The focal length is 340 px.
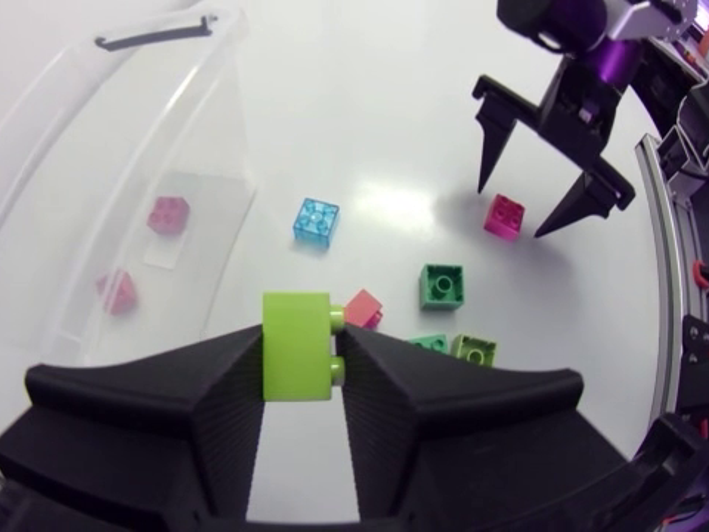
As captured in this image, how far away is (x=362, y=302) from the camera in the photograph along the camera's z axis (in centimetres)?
23.9

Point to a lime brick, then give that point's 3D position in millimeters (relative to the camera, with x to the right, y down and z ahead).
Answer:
[299,345], at (-15, 22, 89)

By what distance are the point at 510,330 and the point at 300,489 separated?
0.696ft

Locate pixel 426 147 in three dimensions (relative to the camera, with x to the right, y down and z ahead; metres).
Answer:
(0.079, -0.124, 0.335)

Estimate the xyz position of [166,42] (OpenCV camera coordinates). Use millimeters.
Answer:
(-136, -168, 180)

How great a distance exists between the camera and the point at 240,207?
0.276 meters

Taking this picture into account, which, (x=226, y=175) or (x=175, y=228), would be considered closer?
(x=175, y=228)

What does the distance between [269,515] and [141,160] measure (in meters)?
0.258

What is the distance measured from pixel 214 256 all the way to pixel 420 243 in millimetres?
174

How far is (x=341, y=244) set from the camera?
0.951ft

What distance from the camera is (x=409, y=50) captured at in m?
0.406

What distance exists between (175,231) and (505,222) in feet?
0.873

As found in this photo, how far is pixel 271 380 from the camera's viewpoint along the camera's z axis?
0.087m

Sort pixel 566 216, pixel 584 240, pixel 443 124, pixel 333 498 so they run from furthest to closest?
pixel 443 124, pixel 584 240, pixel 566 216, pixel 333 498

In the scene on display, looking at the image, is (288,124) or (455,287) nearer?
(455,287)

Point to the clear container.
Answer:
(21, 207)

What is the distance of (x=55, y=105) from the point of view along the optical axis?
168mm

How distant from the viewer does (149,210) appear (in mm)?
140

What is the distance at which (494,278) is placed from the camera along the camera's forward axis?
0.282m
